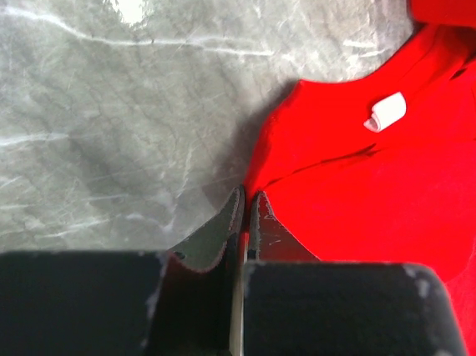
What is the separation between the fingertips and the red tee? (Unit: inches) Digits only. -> 5.4
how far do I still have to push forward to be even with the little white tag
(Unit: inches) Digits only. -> 2.7
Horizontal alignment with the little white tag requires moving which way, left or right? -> right
